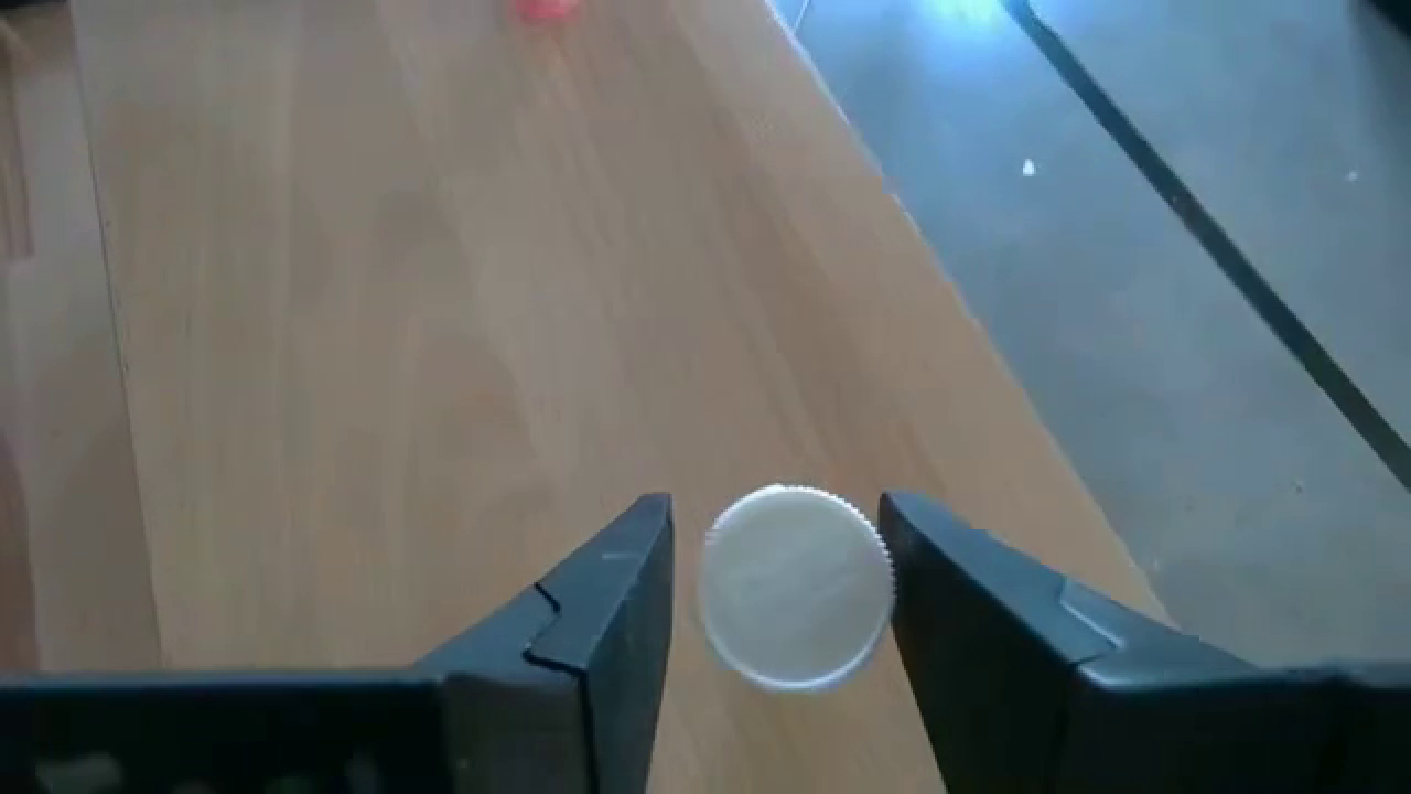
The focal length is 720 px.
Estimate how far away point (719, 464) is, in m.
0.170
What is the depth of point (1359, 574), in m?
1.227
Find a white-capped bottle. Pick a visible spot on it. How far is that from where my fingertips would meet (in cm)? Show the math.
Where the fingertips would meet: at (789, 518), depth ≈ 10.9 cm
White-capped bottle: at (796, 583), depth ≈ 9.3 cm
Ahead = object depth - fingertip depth = 9.3 - 10.9 = -1.6 cm
Right of the fingertips ≈ -0.1 cm
Down from the fingertips ≈ 0.6 cm
Straight-line distance = √(ahead² + right² + down²) = √((-1.6)² + (-0.1)² + 0.6²) = 1.7 cm
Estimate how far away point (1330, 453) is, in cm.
132.4
